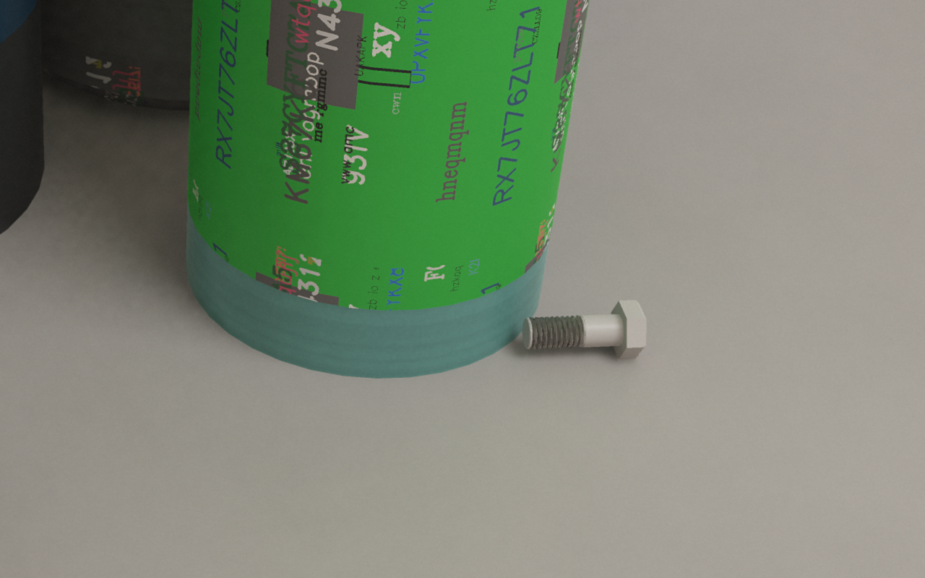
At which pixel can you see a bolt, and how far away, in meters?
[591, 330], 0.339 meters

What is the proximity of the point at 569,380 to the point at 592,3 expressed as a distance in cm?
15.3

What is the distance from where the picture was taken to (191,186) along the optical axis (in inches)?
13.22

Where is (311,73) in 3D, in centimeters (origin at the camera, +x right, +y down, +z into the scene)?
(-2.4, -3.4, 29.8)

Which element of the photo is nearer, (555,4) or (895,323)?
(555,4)

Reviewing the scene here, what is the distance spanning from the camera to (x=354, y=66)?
0.969 ft

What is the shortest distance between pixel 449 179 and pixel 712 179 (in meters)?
0.106

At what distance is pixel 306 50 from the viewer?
0.972ft

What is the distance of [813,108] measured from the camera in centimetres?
43.1

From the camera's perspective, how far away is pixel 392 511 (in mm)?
303

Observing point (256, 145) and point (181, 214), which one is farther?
point (181, 214)

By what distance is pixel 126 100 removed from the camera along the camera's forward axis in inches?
15.56

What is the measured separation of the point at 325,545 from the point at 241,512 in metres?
0.015

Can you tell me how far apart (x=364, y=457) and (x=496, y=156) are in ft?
0.180

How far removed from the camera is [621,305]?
0.341 meters

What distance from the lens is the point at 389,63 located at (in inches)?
11.60

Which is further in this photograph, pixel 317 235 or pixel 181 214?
pixel 181 214

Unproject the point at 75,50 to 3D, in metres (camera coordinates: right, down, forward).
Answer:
(-0.080, -0.049, 0.388)
